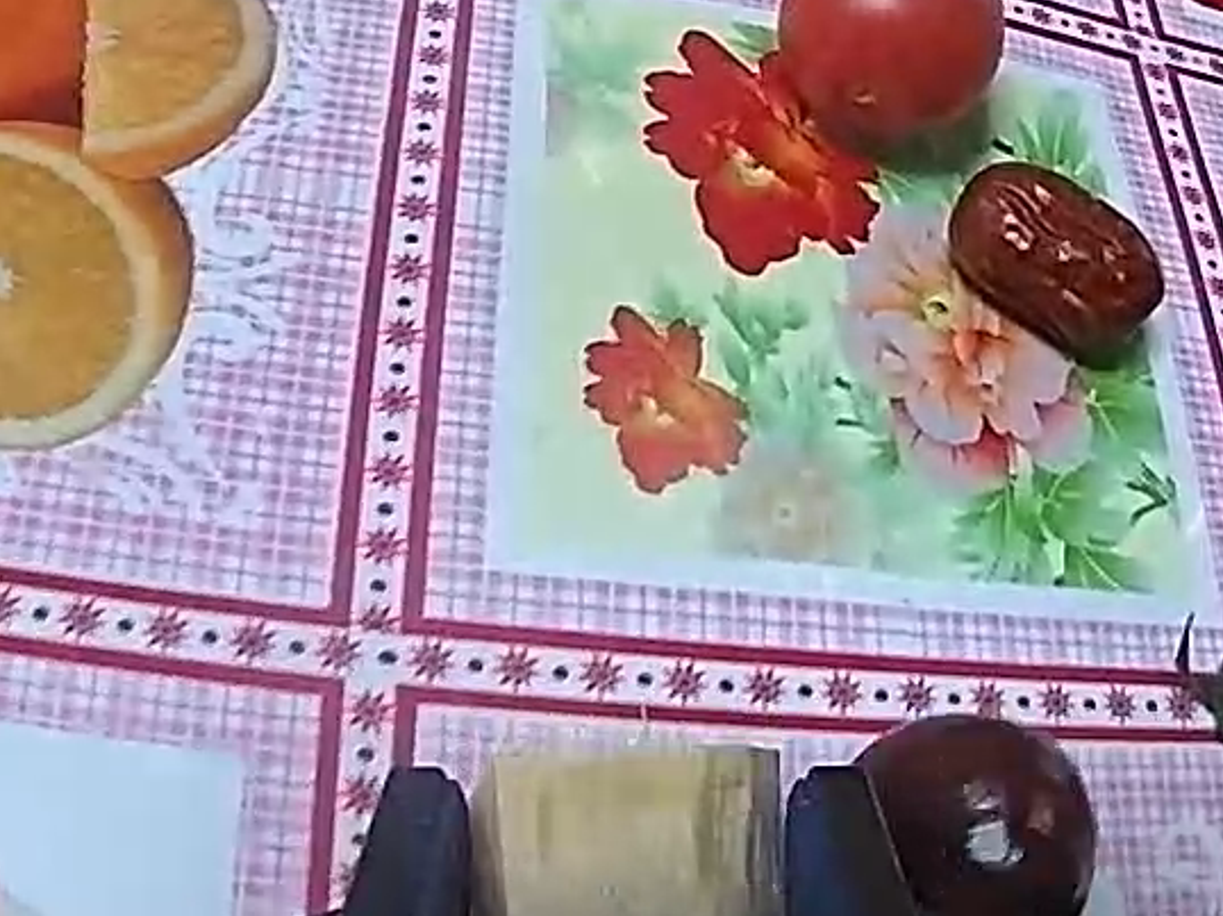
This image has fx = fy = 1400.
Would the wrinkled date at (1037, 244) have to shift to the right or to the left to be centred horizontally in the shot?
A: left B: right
A
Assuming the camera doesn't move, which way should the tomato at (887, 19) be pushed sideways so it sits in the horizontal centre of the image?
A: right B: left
B
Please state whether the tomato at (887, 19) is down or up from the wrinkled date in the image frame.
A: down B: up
B
